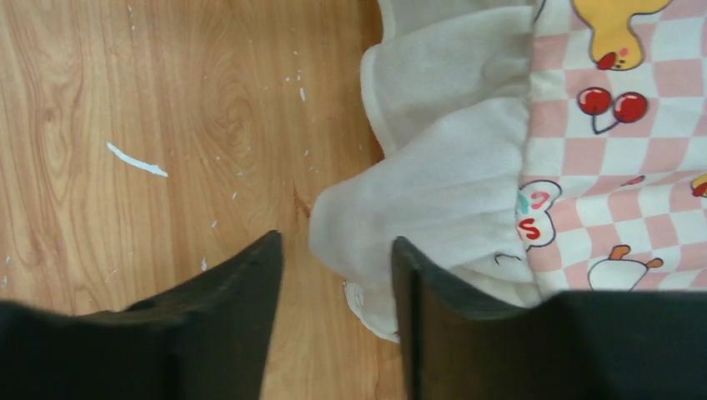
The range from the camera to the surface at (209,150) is 8.5 inches.
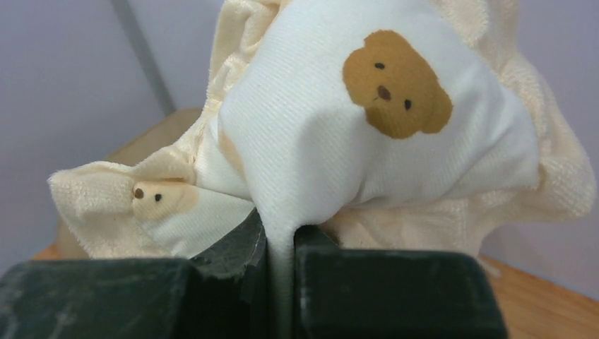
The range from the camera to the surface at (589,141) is 13.1 inches.
